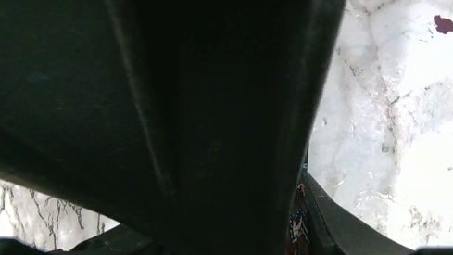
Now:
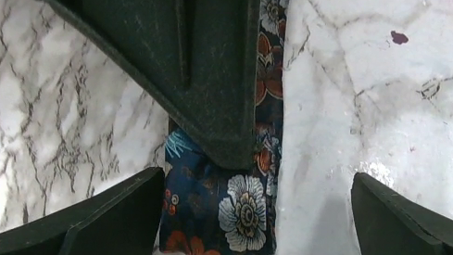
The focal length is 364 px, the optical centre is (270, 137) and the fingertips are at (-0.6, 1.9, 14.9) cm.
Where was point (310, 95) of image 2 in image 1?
[337, 105]
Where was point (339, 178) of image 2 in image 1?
[368, 204]
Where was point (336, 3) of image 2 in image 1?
out of view
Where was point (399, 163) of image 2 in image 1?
[434, 185]
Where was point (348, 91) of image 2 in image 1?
[381, 99]
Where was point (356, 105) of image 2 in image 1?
[389, 116]
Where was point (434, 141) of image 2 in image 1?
out of view
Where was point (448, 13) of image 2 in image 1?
out of view
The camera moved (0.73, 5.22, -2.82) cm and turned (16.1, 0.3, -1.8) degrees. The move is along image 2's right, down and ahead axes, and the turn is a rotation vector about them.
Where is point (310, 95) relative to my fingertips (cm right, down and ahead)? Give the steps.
Match in image 1: (337, 105)
Lens distortion: small
Without the rotation = (337, 105) rotated by (-16.1, -0.3, 1.8) degrees = (335, 210)
Shift in y = 210 - 95 = 115 px
Pixels from centre = 210 - 137 = 73 px
Depth = (focal length · move down - pixels from centre · move ahead) / shift = (364 · 5.22 - 73 · (-2.82)) / 115 = (1900.08 - (-205.86)) / 115 = 2105.94 / 115 = 18.3 cm
Right of the camera = (x - centre x) · depth / focal length = (310 - 270) · 18.3 / 364 = 2.0 cm
Down from the camera = (y - centre y) · depth / focal length = (95 - 137) · 18.3 / 364 = -2.1 cm
From the fingertips = (right, down, depth) - fingertips = (2.0, -2.1, 18.3) - (-0.6, 1.9, 14.9) = (2.6, -4.0, 3.4) cm
If I closed now, would that point be between the fingertips? no
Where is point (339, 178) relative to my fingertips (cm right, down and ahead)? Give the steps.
Match in image 1: (368, 204)
Lens distortion: small
Without the rotation = (368, 204) rotated by (-16.1, -0.3, 1.8) degrees = (372, 322)
Shift in y = 322 - 178 = 144 px
Pixels from centre = 322 - 137 = 185 px
Depth = (focal length · move down - pixels from centre · move ahead) / shift = (364 · 5.22 - 185 · (-2.82)) / 144 = (1900.08 - (-521.7)) / 144 = 2421.78 / 144 = 16.8 cm
Right of the camera = (x - centre x) · depth / focal length = (339 - 270) · 16.8 / 364 = 3.2 cm
Down from the camera = (y - centre y) · depth / focal length = (178 - 137) · 16.8 / 364 = 1.9 cm
From the fingertips = (right, down, depth) - fingertips = (3.2, 1.9, 16.8) - (-0.6, 1.9, 14.9) = (3.8, 0.0, 1.9) cm
If I closed now, would that point be between the fingertips? maybe
